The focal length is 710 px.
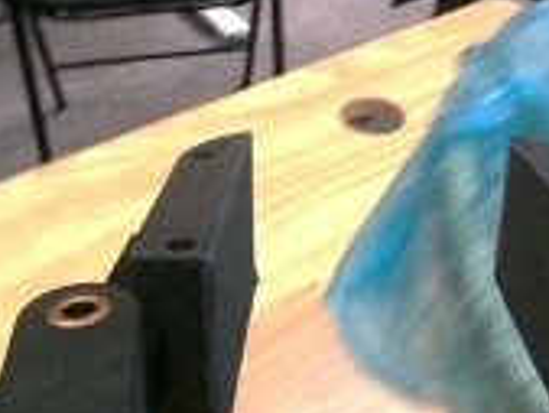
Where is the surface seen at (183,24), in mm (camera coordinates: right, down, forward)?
(-234, -474, 1828)

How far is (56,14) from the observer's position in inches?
42.41

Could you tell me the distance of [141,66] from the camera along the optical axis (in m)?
1.713

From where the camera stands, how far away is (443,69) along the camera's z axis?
0.580m

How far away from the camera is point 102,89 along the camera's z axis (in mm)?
1635

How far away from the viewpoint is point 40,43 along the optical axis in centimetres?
136.2

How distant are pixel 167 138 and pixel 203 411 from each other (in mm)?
439

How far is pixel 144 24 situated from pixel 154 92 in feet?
0.959

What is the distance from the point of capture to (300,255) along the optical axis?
42.2 cm

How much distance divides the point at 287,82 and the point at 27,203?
0.221 metres

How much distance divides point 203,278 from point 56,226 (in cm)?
38.6

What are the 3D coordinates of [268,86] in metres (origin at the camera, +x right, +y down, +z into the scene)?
(-0.005, -0.096, 0.561)

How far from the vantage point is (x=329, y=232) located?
17.23 inches

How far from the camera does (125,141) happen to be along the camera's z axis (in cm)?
50.4

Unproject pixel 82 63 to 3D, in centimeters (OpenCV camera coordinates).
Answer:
(-41.0, -30.9, 152.9)

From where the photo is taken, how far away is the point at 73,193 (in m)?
0.463
